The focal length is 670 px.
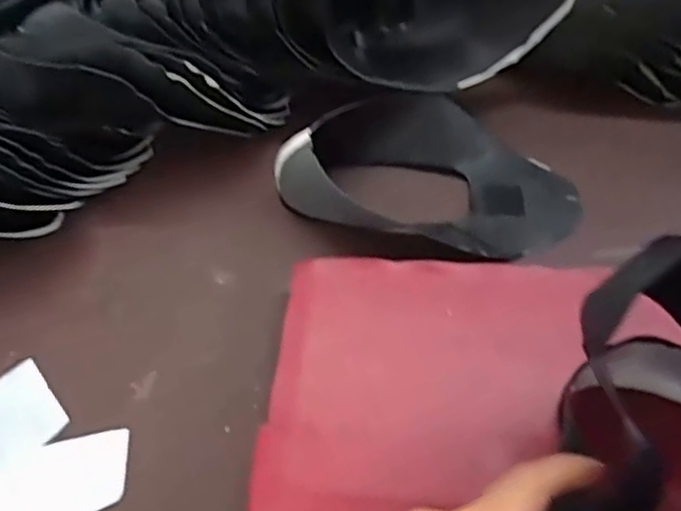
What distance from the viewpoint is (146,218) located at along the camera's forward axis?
0.525 metres

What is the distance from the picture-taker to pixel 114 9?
1.723 feet

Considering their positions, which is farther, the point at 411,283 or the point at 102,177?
the point at 102,177

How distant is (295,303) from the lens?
442 millimetres

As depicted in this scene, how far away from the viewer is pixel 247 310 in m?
0.470

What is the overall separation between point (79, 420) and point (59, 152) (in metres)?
0.206

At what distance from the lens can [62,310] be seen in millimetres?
471

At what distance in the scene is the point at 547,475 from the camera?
27.0cm

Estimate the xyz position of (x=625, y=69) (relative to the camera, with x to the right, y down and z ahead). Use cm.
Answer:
(24.1, -15.6, 58.4)

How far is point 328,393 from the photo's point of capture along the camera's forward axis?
39.6cm

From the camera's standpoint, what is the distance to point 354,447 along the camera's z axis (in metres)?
0.373

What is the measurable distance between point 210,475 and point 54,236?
242 mm

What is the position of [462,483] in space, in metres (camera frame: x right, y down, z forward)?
(0.065, 0.124, 0.359)

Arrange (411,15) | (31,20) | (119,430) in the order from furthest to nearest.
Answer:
(411,15), (31,20), (119,430)

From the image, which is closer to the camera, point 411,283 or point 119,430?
point 119,430

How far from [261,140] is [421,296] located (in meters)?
0.219

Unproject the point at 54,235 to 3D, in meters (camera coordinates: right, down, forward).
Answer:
(-0.224, -0.014, 0.518)

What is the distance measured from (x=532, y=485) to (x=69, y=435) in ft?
0.930

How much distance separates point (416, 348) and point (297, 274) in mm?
96

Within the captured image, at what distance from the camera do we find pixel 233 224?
514mm

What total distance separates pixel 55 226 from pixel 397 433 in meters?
0.313

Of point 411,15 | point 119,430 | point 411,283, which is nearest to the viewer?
point 119,430
